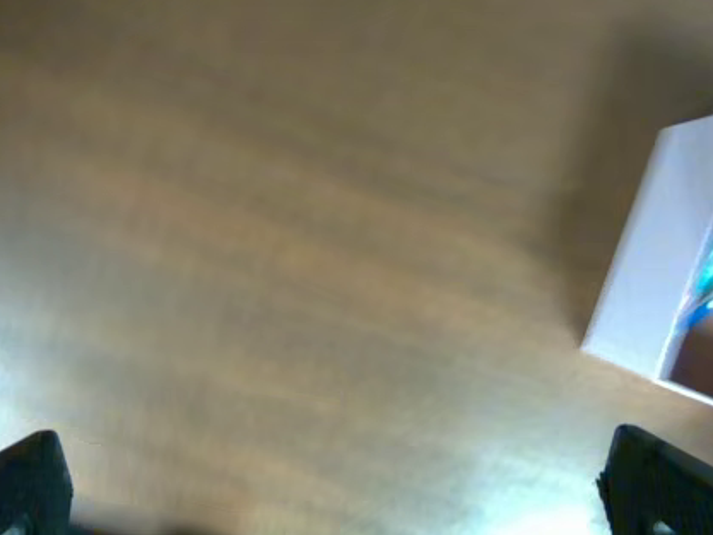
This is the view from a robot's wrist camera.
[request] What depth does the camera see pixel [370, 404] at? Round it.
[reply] about 43 cm
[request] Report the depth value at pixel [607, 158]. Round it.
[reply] about 43 cm
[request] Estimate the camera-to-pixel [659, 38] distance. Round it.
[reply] about 43 cm
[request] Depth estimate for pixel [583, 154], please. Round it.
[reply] about 43 cm
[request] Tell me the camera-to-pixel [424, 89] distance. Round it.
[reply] about 41 cm
